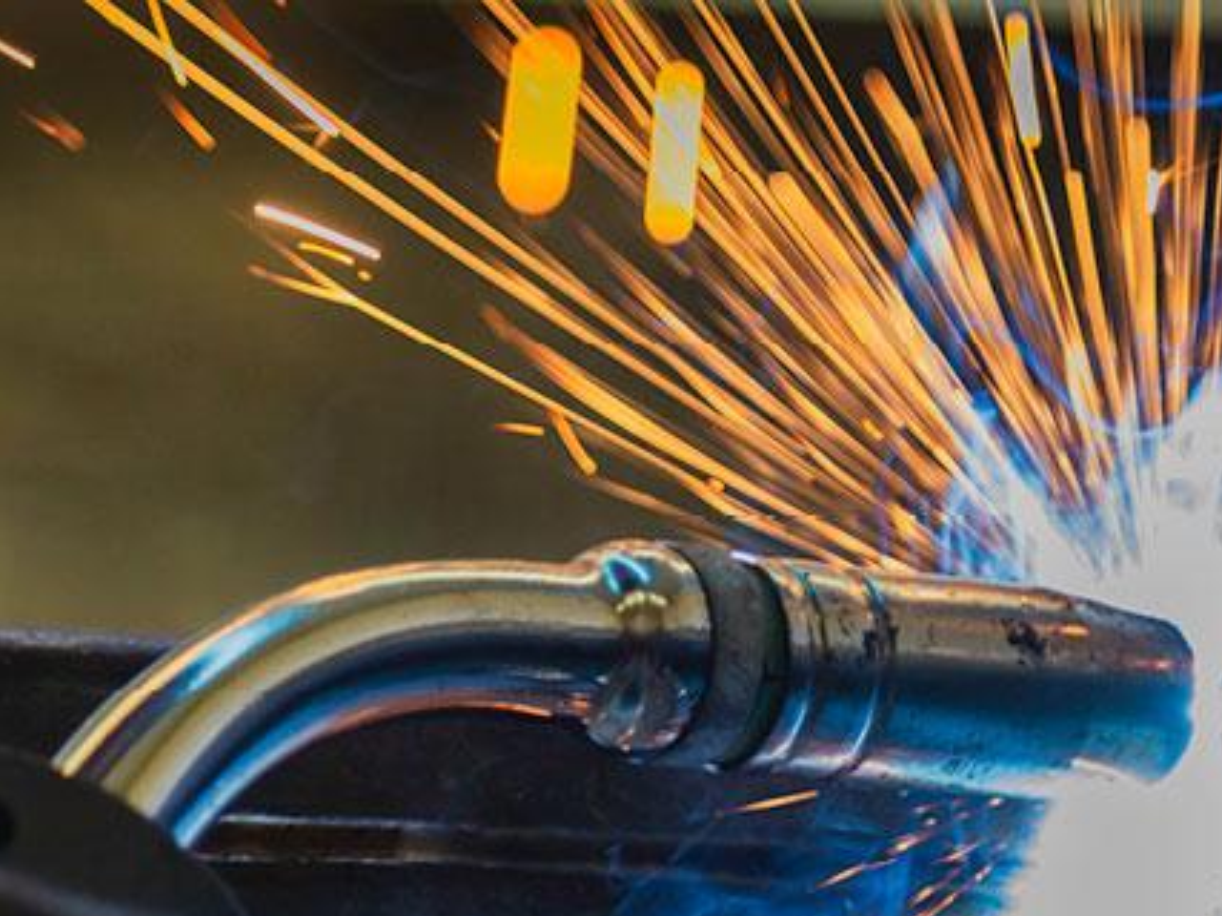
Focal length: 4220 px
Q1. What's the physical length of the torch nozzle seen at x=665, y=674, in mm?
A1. 170 millimeters

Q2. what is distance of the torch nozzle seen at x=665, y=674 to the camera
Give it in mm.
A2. 631 millimeters

